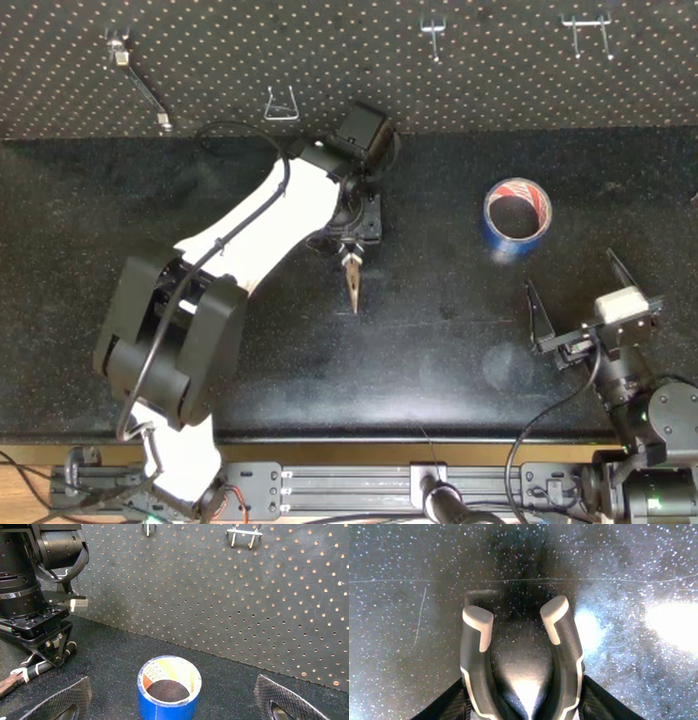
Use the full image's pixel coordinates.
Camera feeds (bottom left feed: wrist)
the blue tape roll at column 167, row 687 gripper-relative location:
0.5 inches left / 6.3 inches down / 5.4 inches forward
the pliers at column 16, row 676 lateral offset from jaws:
9.5 inches left
